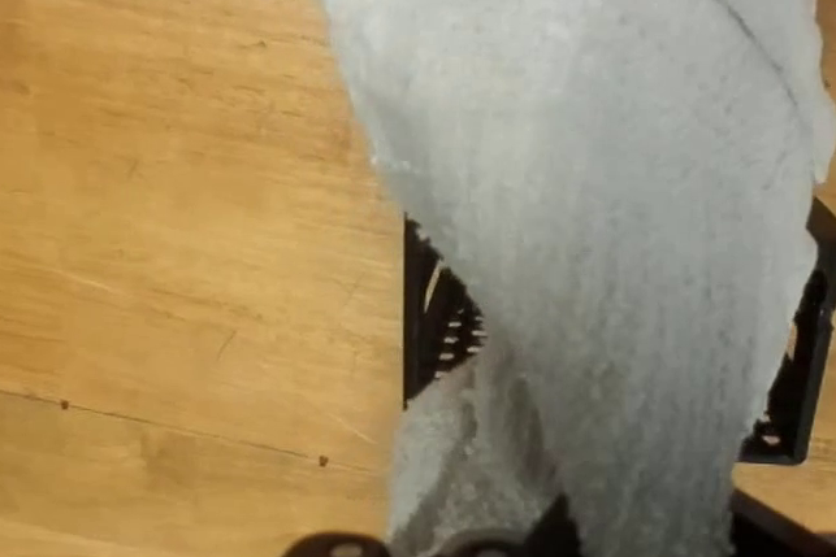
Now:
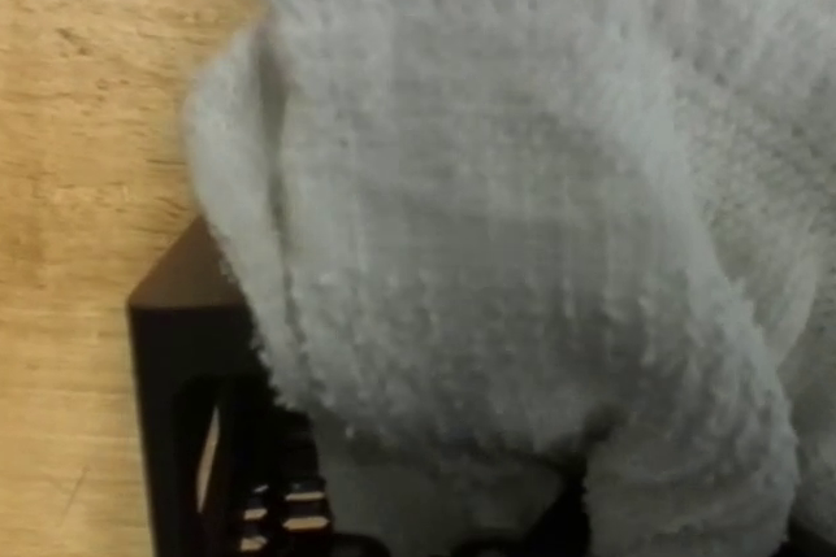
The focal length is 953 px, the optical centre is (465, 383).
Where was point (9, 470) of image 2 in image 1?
[316, 273]
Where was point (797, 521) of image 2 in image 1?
moved
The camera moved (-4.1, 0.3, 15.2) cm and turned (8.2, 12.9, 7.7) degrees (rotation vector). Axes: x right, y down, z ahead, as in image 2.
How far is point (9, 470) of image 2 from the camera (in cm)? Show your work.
Match in image 1: (316, 273)
Lens distortion: small
Corrected for the turn = (316, 273) rotated by (-8.2, -12.9, -7.7) degrees = (81, 445)
Parallax in x = 81 - 9 = 72 px
Pixels from centre = 81 - 465 = -384 px
Depth = (focal length * move right - pixels from centre * move ahead) / parallax = (953 * (-4.1) - (-384) * 15.2) / 72 = (-3907.3 - (-5836.8)) / 72 = 1929.5 / 72 = 26.8 cm
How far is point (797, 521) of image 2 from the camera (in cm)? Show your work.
Match in image 1: it moved, so can't triangulate
Depth ~ 14.2 cm
